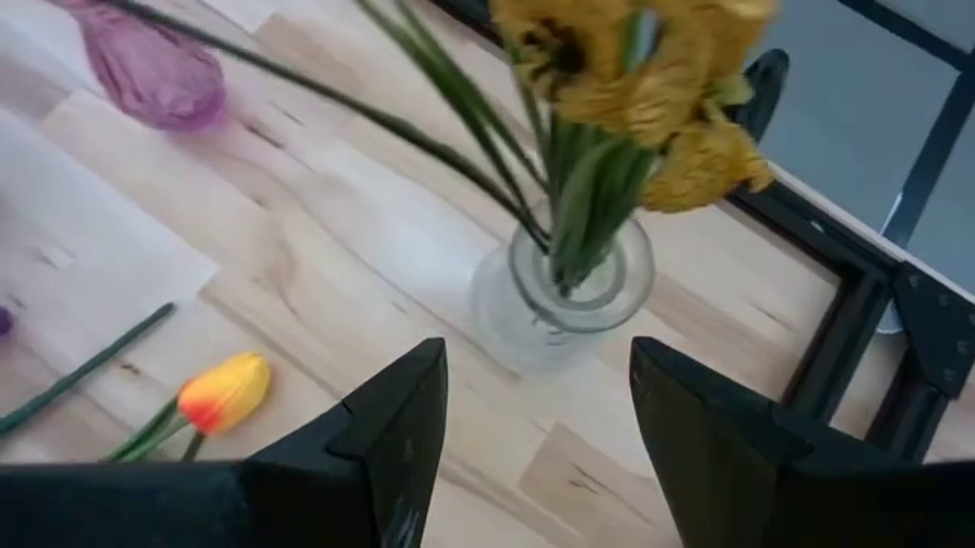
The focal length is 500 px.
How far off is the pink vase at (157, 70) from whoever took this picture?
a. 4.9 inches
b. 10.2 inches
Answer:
b.
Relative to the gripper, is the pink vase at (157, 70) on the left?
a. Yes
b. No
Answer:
a.
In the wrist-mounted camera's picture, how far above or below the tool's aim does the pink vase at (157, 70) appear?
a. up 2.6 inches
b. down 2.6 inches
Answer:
a.
